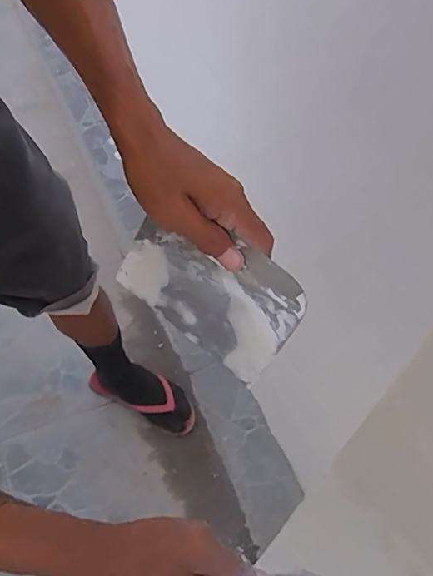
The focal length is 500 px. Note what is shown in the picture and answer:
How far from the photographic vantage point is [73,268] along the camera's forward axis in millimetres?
640

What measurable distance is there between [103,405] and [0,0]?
4.768ft

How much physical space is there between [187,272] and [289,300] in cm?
8.2

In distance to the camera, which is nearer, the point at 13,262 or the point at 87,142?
the point at 13,262

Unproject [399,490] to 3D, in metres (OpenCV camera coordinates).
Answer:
(0.132, 0.146, 0.362)

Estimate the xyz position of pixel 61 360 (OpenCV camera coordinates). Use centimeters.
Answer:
(-34.6, 16.1, 111.7)

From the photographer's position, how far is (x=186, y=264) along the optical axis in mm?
383

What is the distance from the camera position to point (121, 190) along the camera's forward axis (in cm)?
139.6

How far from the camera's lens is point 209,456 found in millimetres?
1003

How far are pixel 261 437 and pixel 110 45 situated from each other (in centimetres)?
84.2

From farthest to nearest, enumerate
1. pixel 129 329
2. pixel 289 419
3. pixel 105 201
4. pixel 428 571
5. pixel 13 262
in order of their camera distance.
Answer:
pixel 105 201
pixel 129 329
pixel 289 419
pixel 13 262
pixel 428 571

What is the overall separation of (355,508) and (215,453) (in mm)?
613

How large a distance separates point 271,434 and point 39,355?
543 mm

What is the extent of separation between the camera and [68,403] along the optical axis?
107.9cm

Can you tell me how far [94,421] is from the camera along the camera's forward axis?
105.7 centimetres

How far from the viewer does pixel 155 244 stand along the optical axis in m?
0.39

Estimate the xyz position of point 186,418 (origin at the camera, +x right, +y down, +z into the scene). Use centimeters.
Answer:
(-6.1, 26.9, 103.4)

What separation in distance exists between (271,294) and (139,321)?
2.776 ft

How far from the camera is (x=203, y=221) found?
0.35 metres

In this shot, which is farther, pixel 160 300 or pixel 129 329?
pixel 129 329

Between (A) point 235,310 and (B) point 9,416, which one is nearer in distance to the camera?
(A) point 235,310

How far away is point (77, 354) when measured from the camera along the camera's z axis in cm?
111.6

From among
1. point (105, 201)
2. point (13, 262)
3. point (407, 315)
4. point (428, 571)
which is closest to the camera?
point (428, 571)
